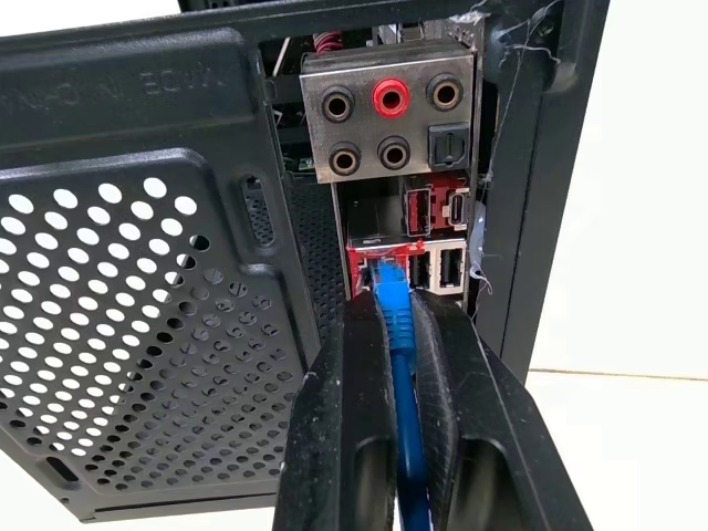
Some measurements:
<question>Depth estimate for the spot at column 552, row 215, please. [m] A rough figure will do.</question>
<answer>approx. 0.12 m</answer>
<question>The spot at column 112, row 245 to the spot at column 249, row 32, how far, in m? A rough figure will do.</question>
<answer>approx. 0.06 m</answer>
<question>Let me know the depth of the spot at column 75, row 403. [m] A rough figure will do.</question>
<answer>approx. 0.15 m</answer>
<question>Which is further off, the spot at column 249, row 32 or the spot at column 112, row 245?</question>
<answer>the spot at column 112, row 245</answer>
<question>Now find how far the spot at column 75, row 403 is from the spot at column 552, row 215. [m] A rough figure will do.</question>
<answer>approx. 0.16 m</answer>
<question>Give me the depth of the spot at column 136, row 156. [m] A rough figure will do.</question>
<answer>approx. 0.10 m</answer>
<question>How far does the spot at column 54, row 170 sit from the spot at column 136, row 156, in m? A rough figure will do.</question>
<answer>approx. 0.02 m</answer>
